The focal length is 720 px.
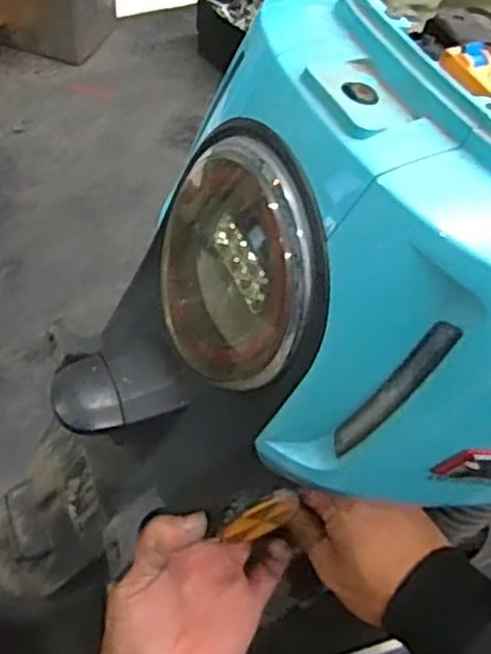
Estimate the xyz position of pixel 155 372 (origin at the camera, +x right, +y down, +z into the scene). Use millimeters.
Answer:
(-60, 27, 471)

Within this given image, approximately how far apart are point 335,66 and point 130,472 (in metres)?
0.30

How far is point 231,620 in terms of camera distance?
1.681 ft

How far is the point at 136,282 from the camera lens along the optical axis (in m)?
0.52

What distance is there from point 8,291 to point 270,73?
2.706ft

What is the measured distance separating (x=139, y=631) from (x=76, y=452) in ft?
0.45

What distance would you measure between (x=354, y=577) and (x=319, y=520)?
0.04 metres

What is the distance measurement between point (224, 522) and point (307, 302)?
0.17 meters

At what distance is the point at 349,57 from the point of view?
372mm

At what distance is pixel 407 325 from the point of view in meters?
0.36

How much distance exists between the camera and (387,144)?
337 millimetres

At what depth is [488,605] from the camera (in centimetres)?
46.6

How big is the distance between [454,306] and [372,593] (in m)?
0.23

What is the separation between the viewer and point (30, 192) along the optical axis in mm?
1198

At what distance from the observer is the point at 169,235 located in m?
0.47

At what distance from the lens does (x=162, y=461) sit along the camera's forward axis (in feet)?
1.60

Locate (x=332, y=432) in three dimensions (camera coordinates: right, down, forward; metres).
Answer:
(0.044, 0.053, 0.404)

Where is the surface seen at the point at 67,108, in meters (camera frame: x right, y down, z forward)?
(-0.348, -0.427, 1.325)
